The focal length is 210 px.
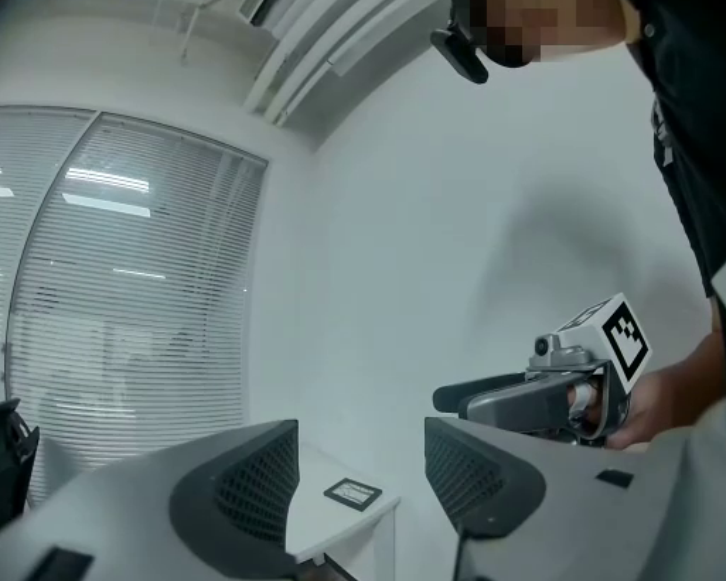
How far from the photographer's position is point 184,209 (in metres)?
0.882

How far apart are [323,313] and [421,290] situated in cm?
54.3

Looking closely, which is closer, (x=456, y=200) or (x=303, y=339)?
(x=456, y=200)

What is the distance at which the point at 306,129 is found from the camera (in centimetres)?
155.1

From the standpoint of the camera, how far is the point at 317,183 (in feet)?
4.568

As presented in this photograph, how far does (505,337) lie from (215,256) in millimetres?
1226

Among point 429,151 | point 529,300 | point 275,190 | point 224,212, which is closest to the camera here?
point 529,300

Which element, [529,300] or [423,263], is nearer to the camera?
[529,300]

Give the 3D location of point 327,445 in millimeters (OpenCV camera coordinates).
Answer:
(-178, 738, 856)

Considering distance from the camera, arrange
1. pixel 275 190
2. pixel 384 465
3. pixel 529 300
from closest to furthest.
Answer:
pixel 529 300
pixel 384 465
pixel 275 190

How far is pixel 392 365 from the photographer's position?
69.1 centimetres

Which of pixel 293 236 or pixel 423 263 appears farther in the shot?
pixel 293 236

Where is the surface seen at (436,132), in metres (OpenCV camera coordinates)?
(0.278, -0.630, 0.725)

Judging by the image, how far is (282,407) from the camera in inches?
38.08

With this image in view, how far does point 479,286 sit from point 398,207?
449 mm

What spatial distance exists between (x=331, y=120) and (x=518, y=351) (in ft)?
6.462

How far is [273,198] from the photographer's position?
1244 millimetres

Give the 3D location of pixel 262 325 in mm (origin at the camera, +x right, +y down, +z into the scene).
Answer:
(-516, 173, 1030)

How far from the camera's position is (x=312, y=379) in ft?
3.387

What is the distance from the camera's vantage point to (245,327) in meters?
0.976

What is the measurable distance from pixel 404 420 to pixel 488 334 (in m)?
0.386

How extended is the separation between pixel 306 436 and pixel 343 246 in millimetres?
1019

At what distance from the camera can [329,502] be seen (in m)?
0.474
